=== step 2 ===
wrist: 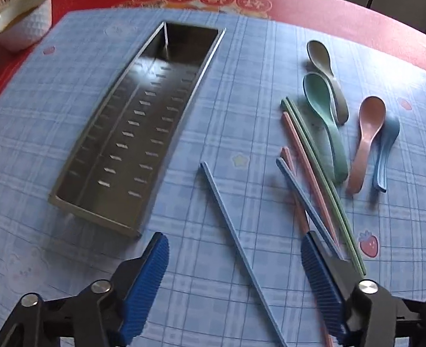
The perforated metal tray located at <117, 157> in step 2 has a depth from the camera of 27 centimeters.
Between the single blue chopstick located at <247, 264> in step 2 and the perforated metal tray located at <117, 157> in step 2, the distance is 17 centimeters.
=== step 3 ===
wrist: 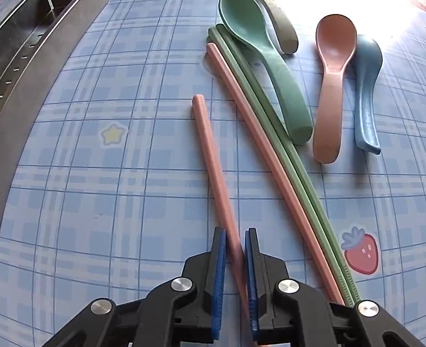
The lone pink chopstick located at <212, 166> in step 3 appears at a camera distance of 14 centimeters.
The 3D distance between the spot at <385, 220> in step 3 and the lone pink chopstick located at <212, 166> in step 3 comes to 11 centimeters.
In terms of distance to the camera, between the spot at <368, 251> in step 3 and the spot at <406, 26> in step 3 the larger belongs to the spot at <406, 26> in step 3.
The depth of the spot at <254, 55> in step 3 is 18 centimeters.
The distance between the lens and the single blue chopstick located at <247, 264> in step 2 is 22 centimeters.
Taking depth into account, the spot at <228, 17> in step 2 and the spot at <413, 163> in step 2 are 38 centimeters apart.
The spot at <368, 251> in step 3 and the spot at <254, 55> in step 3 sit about 16 centimeters from each other.
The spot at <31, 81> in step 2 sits 33 centimeters from the camera.
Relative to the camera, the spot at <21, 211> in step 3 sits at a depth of 13 centimeters.
